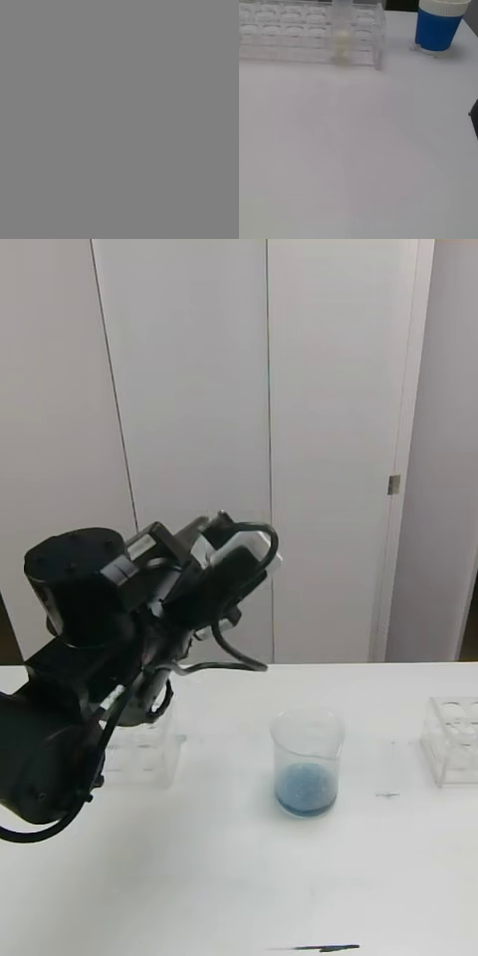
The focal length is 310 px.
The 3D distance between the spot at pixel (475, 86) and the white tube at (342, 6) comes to 22.4cm.
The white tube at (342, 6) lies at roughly 44.6cm from the camera.
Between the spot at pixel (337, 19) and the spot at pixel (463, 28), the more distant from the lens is the spot at pixel (463, 28).
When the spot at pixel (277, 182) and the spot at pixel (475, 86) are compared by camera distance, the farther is the spot at pixel (475, 86).
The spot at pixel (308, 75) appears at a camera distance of 44.5cm.
